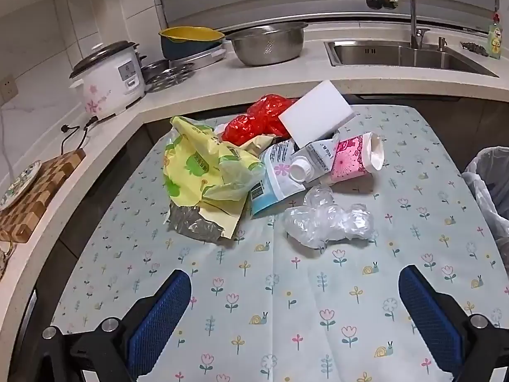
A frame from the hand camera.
Let's figure out how wide the white sponge block at (323, 109) is. Use millimeters. Number only. -> 98
So how far is the steel bowl at (274, 43) from the white sponge block at (323, 109) (millimeters)? Number only. -> 453
Which sits further from the lens, the rice cooker at (108, 80) or the pink paper cup at (359, 156)? -> rice cooker
